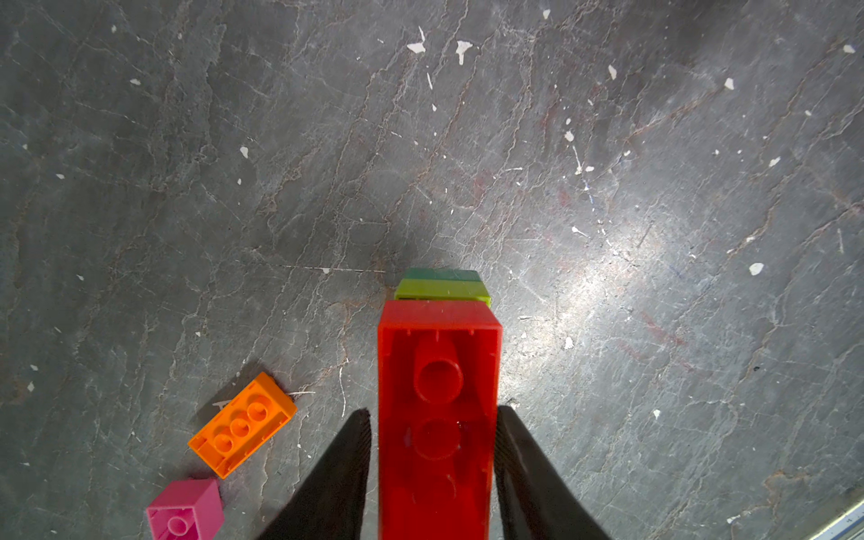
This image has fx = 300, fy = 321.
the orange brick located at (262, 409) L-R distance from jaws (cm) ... 10.7 left
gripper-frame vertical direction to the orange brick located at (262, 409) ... down
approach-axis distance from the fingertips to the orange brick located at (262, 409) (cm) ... 6.8
